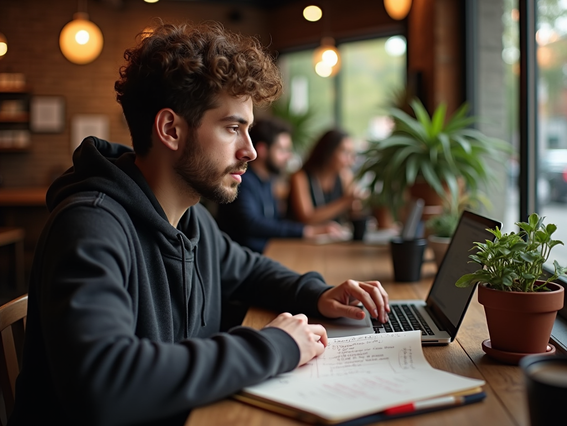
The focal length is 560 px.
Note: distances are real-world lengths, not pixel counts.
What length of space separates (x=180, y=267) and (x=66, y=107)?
23.3 feet

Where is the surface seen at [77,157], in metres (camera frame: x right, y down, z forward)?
(-0.48, -0.13, 1.29)

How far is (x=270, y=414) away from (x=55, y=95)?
7702 millimetres

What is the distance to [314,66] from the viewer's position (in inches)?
284

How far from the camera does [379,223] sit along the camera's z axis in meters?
3.37

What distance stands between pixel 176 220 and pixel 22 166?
7055 millimetres

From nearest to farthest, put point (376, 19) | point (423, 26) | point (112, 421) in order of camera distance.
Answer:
point (112, 421) < point (423, 26) < point (376, 19)

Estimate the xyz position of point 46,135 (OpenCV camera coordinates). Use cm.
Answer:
(-327, -107, 770)

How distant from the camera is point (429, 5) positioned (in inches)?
161

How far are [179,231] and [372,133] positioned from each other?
576cm

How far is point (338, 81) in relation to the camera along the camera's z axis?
7.24 metres

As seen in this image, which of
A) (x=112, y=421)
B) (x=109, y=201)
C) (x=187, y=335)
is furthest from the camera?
(x=187, y=335)

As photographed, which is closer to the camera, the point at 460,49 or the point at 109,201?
the point at 109,201

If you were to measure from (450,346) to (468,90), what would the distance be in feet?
9.54

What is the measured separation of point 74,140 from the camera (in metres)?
7.78

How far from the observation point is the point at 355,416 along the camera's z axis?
2.75ft

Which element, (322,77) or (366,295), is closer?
(366,295)

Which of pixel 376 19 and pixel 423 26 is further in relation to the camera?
pixel 376 19

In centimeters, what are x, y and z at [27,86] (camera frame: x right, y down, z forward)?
(-347, -171, 756)

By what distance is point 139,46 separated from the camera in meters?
1.38

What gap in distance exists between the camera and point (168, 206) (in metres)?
1.39

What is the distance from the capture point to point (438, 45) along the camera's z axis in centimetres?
383

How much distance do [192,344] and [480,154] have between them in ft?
6.82
